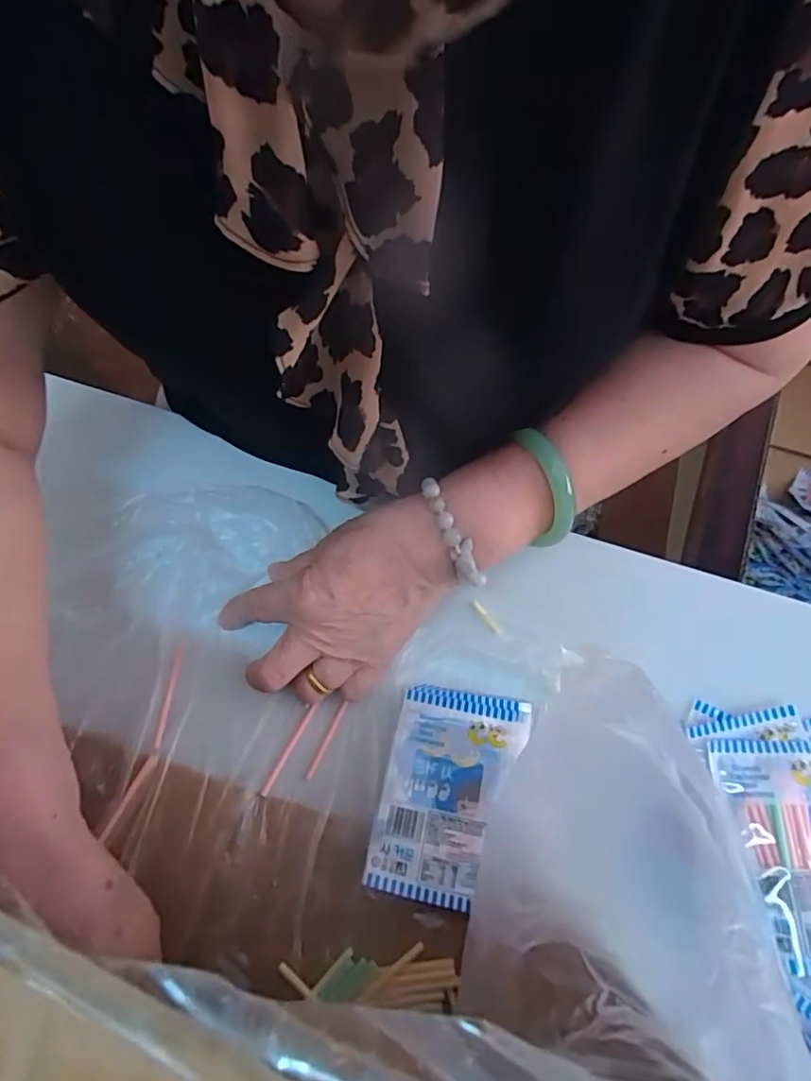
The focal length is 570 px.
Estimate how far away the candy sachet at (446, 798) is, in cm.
31.6
